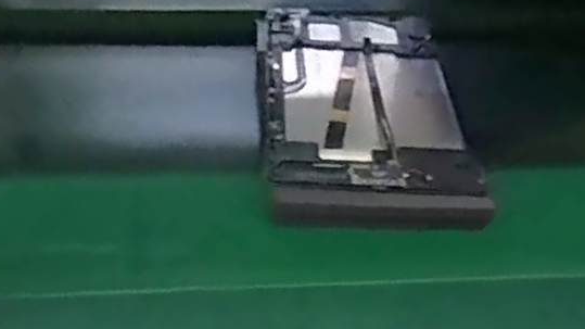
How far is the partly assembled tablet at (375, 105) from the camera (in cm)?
57.3
